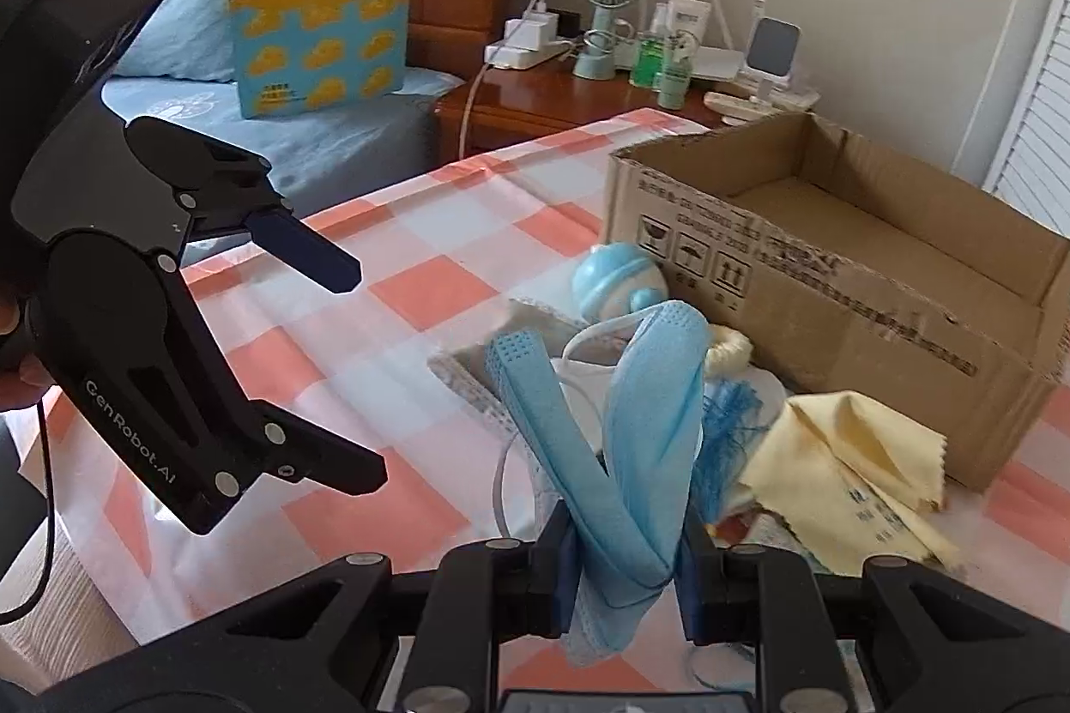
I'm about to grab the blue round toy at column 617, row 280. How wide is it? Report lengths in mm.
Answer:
43 mm
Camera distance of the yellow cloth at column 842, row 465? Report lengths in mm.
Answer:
262 mm
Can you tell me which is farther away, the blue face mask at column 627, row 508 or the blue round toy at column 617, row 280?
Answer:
The blue round toy
